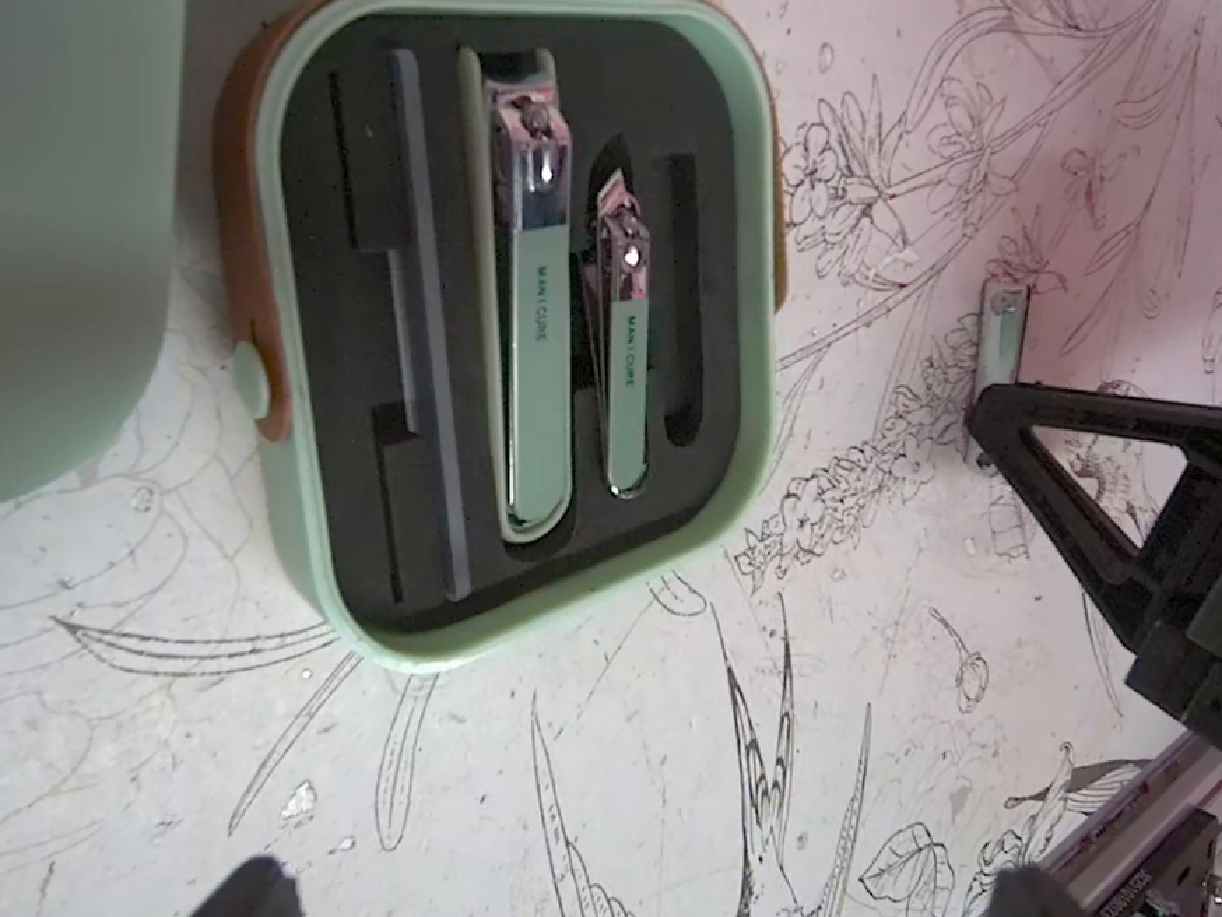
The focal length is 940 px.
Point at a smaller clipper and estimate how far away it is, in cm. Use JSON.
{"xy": [615, 287], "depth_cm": 18.0}
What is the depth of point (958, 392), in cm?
29.4
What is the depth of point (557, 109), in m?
0.166
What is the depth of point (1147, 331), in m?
0.377
